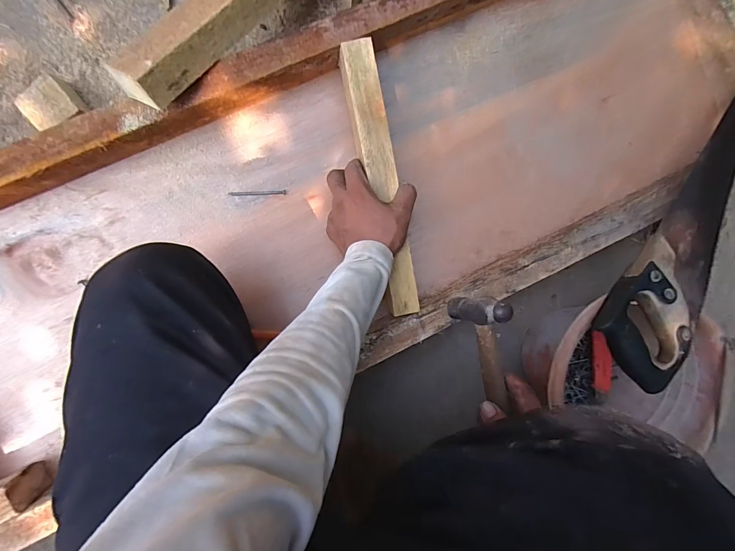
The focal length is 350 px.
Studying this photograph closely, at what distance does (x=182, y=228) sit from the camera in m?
0.462

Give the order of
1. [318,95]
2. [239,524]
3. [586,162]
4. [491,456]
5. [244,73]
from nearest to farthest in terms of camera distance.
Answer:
1. [239,524]
2. [491,456]
3. [244,73]
4. [318,95]
5. [586,162]

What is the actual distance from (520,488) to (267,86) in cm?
47.6

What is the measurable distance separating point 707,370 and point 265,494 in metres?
0.587

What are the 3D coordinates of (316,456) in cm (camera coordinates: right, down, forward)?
(-3.6, 12.9, 25.2)

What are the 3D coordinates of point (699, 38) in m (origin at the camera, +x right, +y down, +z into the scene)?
(0.489, -0.349, 0.519)

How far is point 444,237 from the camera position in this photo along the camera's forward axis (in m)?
0.517

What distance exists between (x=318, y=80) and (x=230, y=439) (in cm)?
44.1

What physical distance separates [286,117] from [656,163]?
1.863 feet

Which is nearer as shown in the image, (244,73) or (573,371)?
(244,73)

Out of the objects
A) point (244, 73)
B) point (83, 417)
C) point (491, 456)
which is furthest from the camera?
point (244, 73)

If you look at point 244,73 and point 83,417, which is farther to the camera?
point 244,73

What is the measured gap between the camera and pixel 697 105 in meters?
0.543

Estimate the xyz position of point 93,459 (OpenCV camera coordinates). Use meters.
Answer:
(-0.210, 0.141, 0.270)

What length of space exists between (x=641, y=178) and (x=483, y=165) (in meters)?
0.262

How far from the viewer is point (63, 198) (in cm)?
43.7

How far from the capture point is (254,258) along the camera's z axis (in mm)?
481

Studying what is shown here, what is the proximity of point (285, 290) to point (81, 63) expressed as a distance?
0.410 m

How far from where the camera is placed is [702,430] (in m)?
0.481

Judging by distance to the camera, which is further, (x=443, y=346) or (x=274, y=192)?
(x=443, y=346)

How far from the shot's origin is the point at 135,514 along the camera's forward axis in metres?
0.175

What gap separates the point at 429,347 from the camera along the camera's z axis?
0.596m

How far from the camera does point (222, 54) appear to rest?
0.400 m
